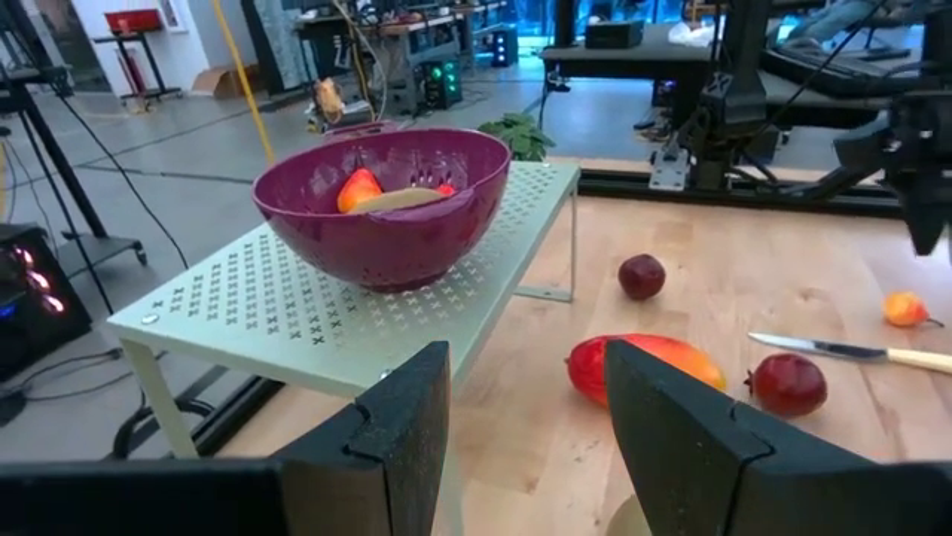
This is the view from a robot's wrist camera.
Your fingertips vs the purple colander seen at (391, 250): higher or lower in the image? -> Lower.
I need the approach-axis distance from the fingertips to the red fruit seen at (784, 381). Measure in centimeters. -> About 21.0cm.
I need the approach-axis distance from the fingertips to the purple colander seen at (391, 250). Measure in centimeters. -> About 12.9cm.
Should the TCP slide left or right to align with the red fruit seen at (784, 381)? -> Right.
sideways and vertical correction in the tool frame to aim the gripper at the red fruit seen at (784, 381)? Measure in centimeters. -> 21.5cm to the right, then 14.1cm down.
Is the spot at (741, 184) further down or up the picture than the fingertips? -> Up.
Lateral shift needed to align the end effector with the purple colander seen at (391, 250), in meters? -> 0.054m to the left.
